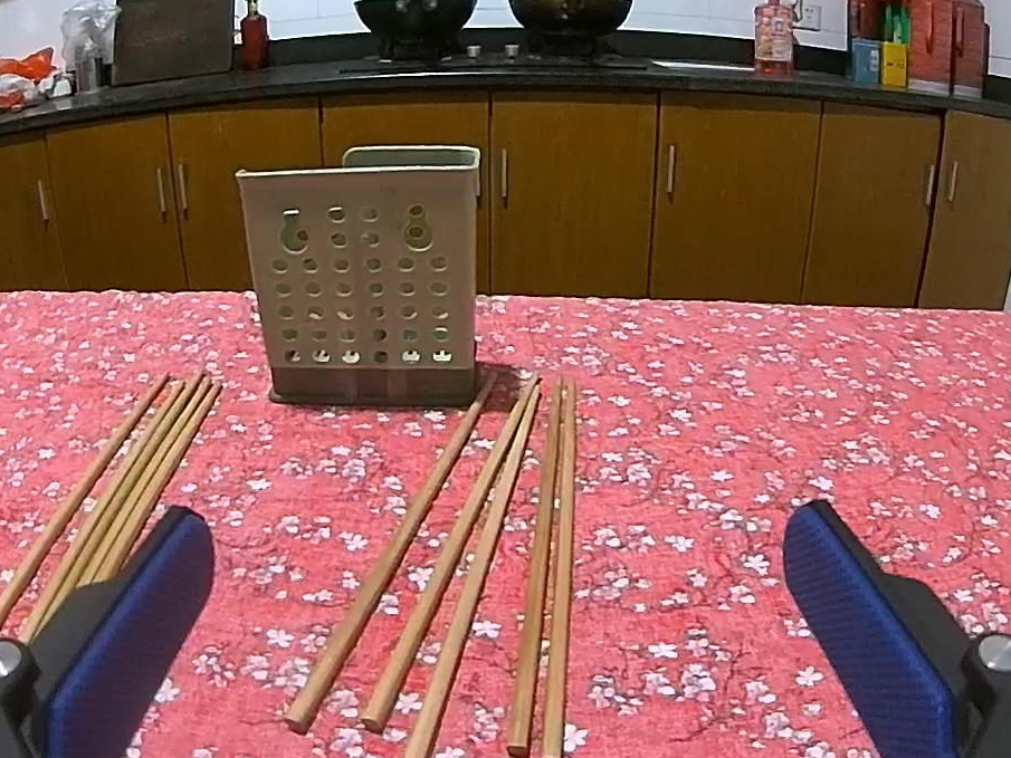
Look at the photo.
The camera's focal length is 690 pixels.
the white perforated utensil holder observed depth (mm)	369
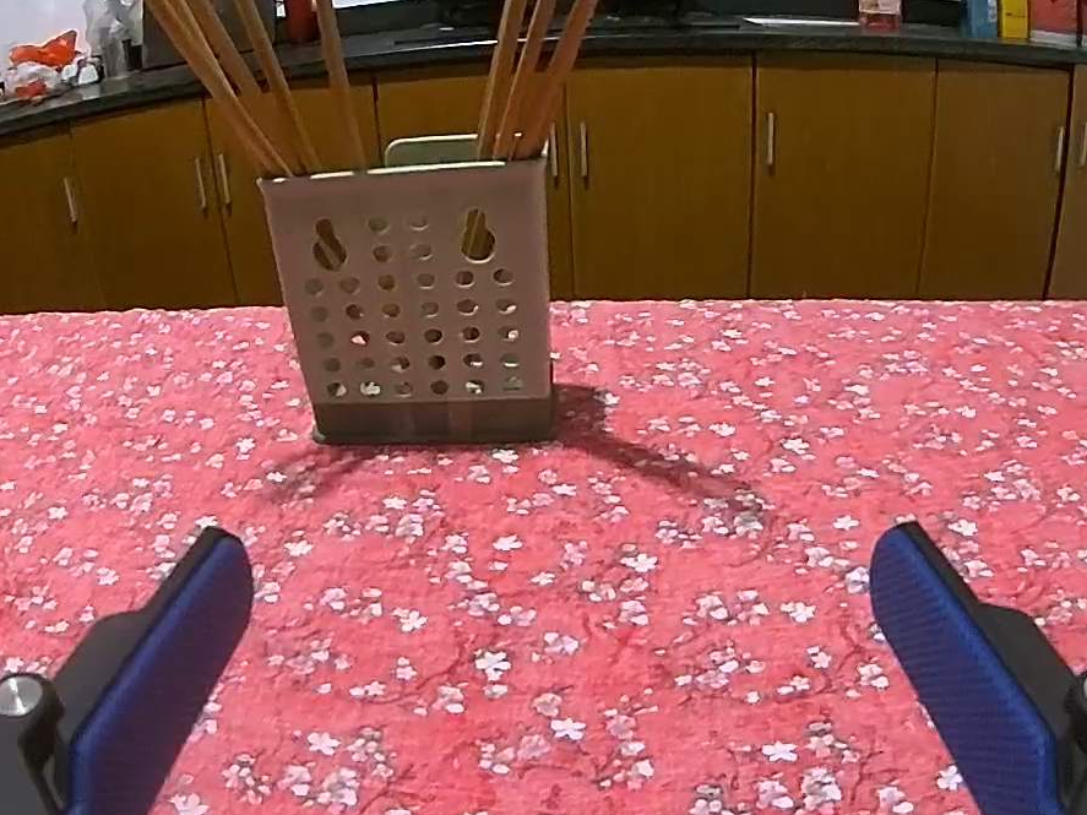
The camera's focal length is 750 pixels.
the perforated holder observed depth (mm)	341
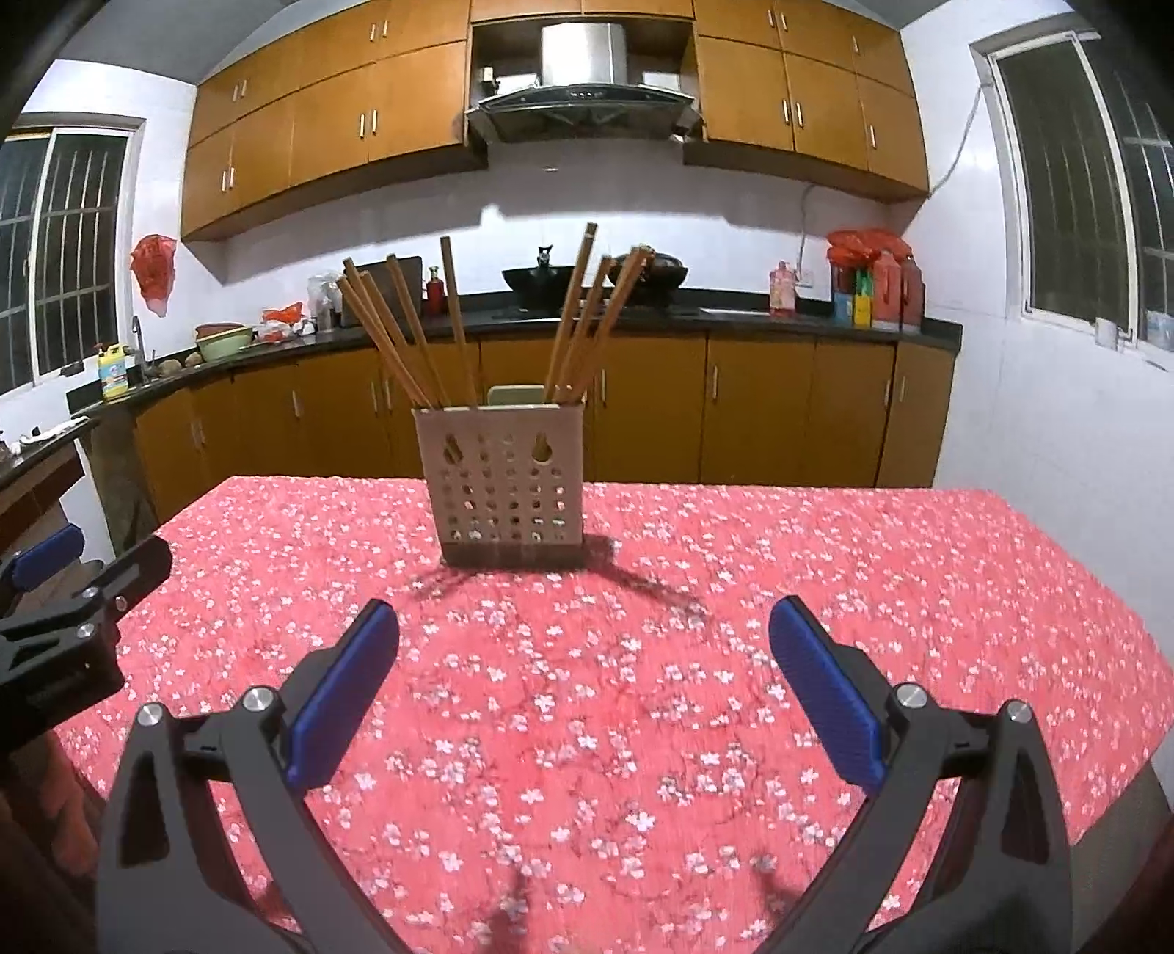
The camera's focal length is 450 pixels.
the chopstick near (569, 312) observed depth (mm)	290
